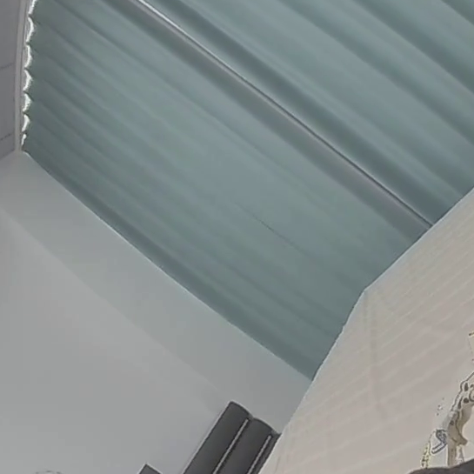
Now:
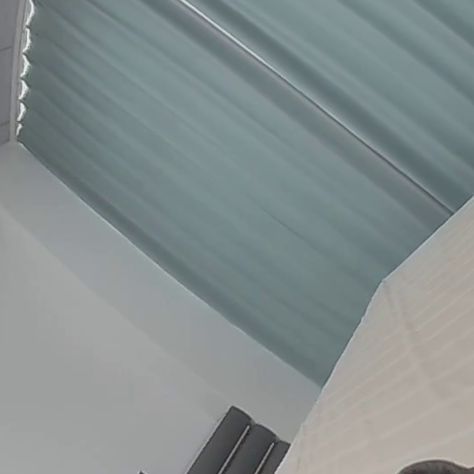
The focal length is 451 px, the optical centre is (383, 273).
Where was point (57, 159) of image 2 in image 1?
[61, 168]
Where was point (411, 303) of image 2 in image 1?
[379, 321]
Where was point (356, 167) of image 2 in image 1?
[340, 181]
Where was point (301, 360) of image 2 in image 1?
[297, 358]
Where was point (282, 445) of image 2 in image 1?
[275, 439]
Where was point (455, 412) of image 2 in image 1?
[386, 435]
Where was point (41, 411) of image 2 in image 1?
[52, 408]
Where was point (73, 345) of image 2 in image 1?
[81, 346]
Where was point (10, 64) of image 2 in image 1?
[13, 79]
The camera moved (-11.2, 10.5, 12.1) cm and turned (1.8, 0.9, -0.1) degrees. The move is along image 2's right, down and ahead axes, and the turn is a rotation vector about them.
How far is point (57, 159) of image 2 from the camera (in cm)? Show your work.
Match in image 1: (61, 168)
Lens distortion: too large to triangulate
Depth by eye: about 256.8 cm
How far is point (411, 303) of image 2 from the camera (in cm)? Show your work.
Match in image 1: (379, 321)
Lens distortion: small
With the camera's turn undone = (379, 321) rotated by (-1.8, -0.9, 0.1) degrees = (372, 335)
Disparity in x = 372 - 411 = -39 px
Pixels from centre = 372 - 383 = -11 px
Depth = (focal length * move right - pixels from centre * move ahead) / disparity = (451 * (-11.2) - (-11) * 12.1) / (-39) = (-5051.2 - (-133.1)) / (-39) = -4918.1 / (-39) = 126.1 cm
